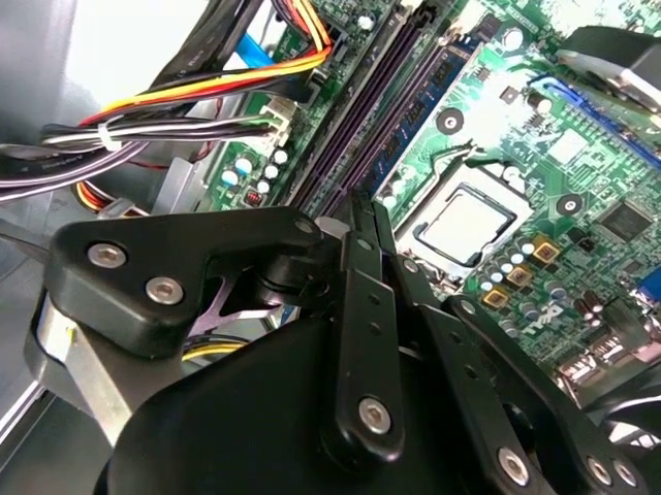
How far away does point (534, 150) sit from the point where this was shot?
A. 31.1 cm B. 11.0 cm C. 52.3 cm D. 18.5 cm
D. 18.5 cm
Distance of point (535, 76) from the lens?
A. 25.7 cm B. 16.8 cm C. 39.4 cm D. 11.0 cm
B. 16.8 cm
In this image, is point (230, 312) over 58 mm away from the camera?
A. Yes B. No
A. Yes
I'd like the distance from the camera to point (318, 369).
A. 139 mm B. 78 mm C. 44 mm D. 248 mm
B. 78 mm
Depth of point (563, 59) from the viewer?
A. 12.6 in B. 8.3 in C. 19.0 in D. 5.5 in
D. 5.5 in
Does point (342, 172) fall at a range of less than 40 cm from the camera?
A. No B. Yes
B. Yes
